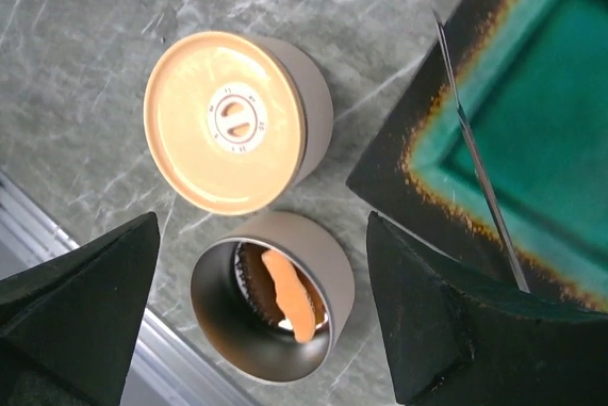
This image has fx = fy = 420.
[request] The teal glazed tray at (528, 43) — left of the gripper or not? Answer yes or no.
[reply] No
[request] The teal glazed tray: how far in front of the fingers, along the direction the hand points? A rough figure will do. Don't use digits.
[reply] Twelve centimetres
